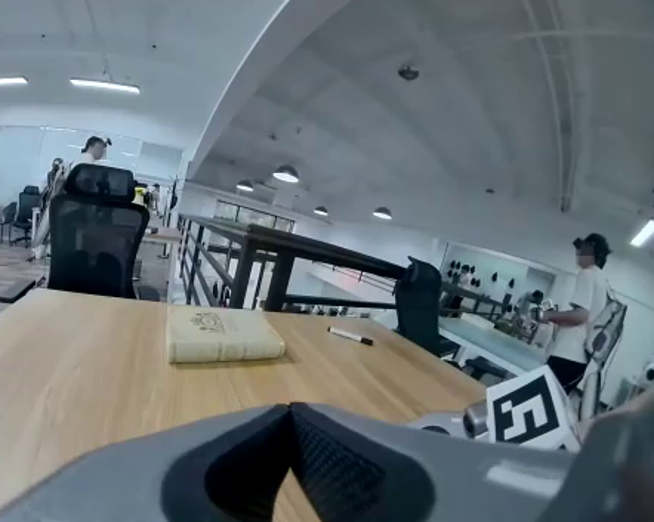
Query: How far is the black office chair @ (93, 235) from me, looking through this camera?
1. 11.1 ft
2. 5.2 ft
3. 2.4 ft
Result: 3
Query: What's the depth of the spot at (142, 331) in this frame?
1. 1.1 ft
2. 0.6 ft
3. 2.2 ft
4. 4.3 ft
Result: 1
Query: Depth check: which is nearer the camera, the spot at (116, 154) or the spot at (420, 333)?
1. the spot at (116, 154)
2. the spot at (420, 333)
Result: 2
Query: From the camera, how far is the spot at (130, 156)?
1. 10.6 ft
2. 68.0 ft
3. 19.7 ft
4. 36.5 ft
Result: 1
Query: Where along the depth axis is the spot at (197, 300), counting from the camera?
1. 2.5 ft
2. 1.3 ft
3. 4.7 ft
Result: 3
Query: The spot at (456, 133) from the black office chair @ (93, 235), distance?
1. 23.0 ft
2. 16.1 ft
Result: 2
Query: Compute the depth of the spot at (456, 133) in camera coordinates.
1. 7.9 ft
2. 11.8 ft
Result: 2
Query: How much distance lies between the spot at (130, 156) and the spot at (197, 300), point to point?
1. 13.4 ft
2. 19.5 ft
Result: 1
